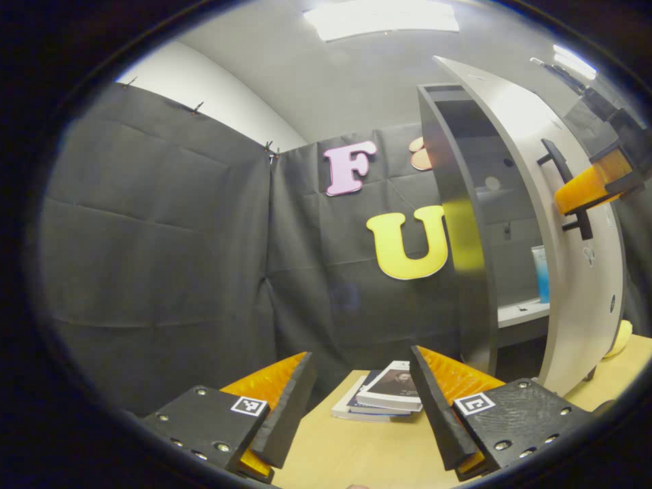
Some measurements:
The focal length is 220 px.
How far back from the lens is the point at (x=216, y=172) in inches? Return JSON.
=> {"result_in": 36.4}
The point at (x=180, y=304) or the point at (x=424, y=250): which one is farther away from the camera? Return JSON.
=> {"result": "point at (x=424, y=250)"}
Tell me which of the point at (x=229, y=153) and the point at (x=394, y=399) is more distant from the lens. Return JSON.
=> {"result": "point at (x=229, y=153)"}
I'd like the distance from the camera to the point at (x=453, y=287). (Unit: inches) Return JSON.
=> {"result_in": 29.9}
how far apart the point at (x=229, y=153) and the point at (x=301, y=245)
(Unit: inches) Return JSON.
=> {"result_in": 27.9}
Compute the depth of the point at (x=301, y=245) in camera coordinates. (Unit: inches) Return JSON.
=> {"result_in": 41.6}
how far the point at (x=394, y=399) from the point at (x=180, y=304)
(Unit: inches) Return JSON.
=> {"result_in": 29.9}
